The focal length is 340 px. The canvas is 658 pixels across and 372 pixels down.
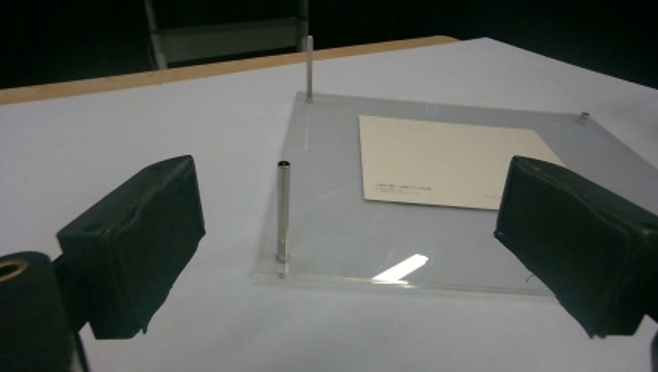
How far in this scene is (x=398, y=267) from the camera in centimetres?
19.4

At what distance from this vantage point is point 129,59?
154.6 cm

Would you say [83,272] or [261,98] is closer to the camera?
[83,272]

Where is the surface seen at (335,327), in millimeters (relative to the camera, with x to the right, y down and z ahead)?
(4, 69, 163)

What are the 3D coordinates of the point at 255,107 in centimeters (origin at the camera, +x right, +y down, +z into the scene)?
(-7.5, -8.0, 34.7)

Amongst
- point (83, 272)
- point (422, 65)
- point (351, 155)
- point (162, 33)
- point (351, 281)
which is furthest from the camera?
point (162, 33)

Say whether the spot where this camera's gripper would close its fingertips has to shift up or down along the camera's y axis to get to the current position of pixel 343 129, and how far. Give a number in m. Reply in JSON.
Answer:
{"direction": "up", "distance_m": 0.060}

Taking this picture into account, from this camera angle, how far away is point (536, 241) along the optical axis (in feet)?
0.259

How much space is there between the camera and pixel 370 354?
153 millimetres

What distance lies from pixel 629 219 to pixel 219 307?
0.531ft

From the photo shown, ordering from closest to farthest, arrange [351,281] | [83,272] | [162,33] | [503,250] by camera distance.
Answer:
[83,272] < [351,281] < [503,250] < [162,33]

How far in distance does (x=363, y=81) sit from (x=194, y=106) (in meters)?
0.207

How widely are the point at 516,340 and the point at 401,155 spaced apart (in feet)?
0.537

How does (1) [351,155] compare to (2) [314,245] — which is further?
(1) [351,155]

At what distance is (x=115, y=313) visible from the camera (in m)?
0.061

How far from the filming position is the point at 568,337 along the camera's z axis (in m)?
0.167

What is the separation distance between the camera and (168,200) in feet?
0.241

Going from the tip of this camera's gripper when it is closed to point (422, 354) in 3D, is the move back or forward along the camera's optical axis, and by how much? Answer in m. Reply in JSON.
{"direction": "forward", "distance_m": 0.043}

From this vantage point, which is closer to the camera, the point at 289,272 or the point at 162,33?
the point at 289,272

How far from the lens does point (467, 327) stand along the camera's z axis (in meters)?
0.167

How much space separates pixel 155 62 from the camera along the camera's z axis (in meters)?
1.543

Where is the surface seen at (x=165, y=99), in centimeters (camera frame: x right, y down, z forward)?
(-16.9, -8.9, 34.8)

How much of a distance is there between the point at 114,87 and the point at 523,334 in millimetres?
477

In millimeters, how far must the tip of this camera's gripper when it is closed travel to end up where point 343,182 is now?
143

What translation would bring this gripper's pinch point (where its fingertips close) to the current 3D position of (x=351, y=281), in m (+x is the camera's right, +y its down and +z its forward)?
(0.002, 0.046, 0.072)

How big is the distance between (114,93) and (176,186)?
0.348 metres

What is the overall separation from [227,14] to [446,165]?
1.856m
